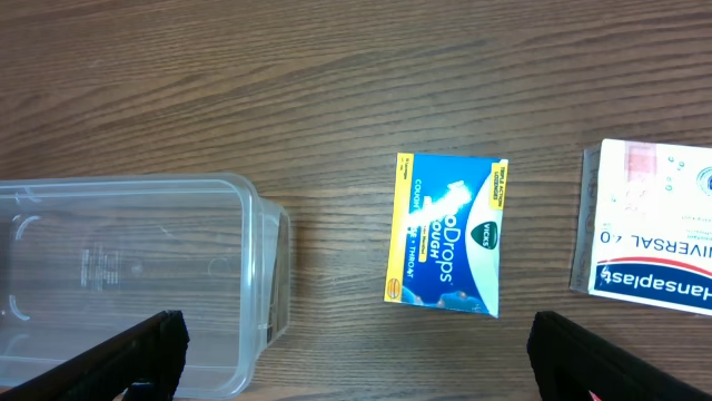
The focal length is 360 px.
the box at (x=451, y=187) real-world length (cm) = 11.1
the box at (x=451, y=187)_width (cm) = 7.7
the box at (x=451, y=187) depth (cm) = 26.6
